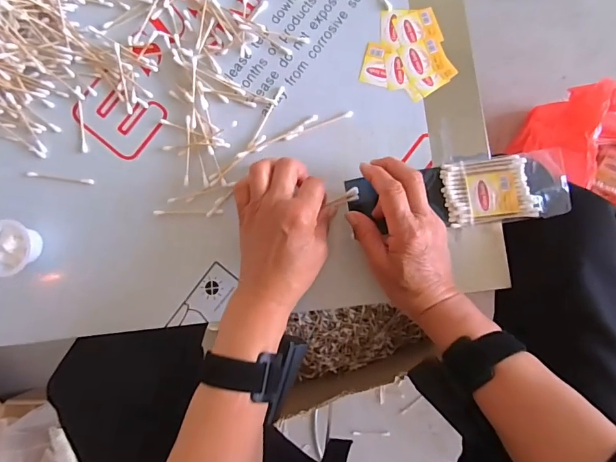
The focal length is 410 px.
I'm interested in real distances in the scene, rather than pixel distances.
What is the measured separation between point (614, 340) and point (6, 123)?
2.022 feet

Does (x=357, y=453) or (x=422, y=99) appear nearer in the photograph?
(x=422, y=99)

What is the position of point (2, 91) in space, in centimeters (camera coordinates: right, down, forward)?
(-32.3, -15.0, 43.3)

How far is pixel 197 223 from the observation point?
422mm

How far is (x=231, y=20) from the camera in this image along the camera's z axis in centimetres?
41.2

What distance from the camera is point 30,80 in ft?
1.415

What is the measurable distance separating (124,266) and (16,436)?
0.660 metres

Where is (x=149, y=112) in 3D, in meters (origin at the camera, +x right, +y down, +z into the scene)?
(-0.169, -0.129, 0.432)

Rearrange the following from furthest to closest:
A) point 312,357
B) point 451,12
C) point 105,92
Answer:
point 312,357, point 105,92, point 451,12

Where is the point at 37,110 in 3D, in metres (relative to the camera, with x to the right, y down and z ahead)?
(-0.291, -0.133, 0.441)

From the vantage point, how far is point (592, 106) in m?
0.583

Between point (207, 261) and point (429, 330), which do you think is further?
point (207, 261)

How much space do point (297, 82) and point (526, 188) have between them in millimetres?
250

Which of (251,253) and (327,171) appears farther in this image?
(327,171)

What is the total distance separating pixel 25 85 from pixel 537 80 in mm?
892

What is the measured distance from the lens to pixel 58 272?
18.02 inches

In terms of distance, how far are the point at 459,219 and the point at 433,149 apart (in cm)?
7.4

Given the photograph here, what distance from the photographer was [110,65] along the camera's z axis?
0.429m

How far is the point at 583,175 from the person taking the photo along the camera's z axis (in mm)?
594

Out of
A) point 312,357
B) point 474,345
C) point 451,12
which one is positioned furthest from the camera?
point 312,357

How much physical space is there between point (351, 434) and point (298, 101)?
0.690m

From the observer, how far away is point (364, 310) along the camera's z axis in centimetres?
80.3

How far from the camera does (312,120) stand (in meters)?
0.412
